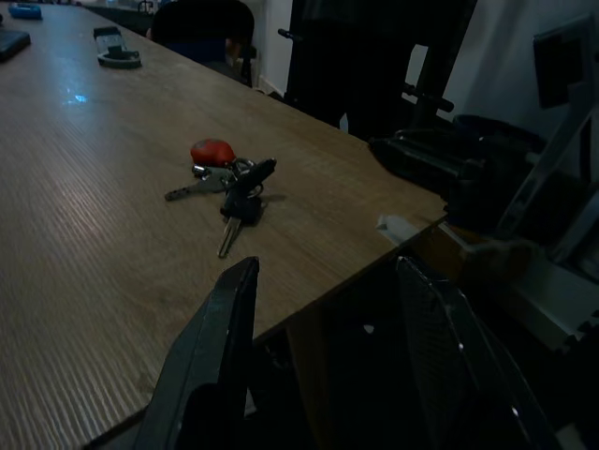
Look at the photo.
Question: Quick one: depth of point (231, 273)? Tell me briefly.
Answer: Somewhere near 9.6 centimeters.

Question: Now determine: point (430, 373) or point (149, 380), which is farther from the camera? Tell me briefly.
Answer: Point (149, 380), I'd say.

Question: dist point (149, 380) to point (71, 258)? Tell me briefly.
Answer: Somewhere around 11.2 centimeters.

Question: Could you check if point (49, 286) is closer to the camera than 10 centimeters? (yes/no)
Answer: No.

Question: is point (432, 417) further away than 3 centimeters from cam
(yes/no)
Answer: Yes.

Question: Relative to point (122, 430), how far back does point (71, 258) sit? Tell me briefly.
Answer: 7.8 centimeters, approximately.

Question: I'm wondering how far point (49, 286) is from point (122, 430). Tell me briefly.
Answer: About 10.7 centimeters.

